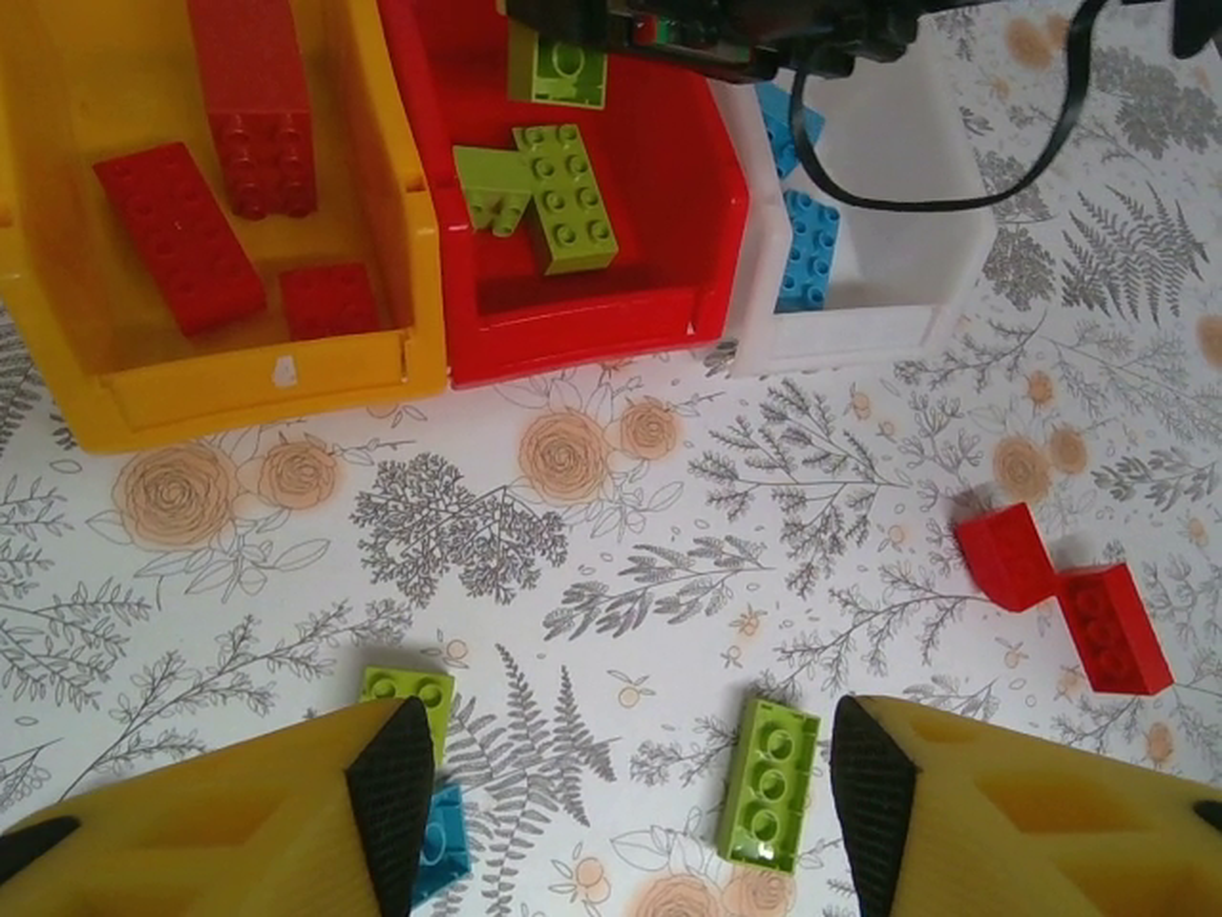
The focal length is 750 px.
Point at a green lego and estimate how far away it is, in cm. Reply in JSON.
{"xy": [774, 753], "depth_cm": 31.4}
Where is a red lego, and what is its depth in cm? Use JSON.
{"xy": [188, 247], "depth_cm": 26.7}
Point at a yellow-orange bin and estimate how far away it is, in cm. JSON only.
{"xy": [100, 85], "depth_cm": 28.7}
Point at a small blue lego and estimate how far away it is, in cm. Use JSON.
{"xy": [443, 854], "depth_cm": 26.6}
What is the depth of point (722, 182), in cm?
28.7
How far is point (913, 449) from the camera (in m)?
0.386
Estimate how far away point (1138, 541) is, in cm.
42.6
